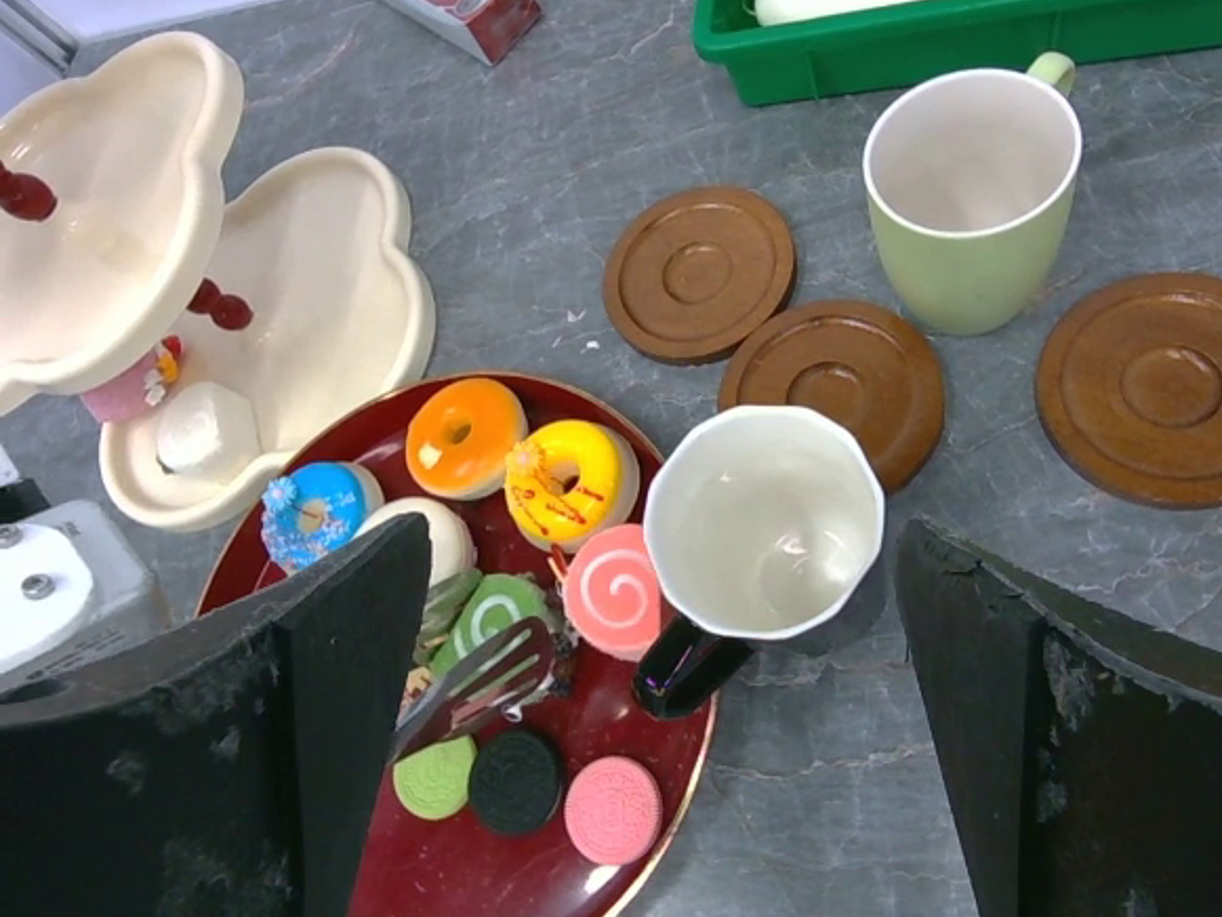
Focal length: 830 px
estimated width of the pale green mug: 8 cm
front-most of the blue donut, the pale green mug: the pale green mug
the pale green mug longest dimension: 11 cm
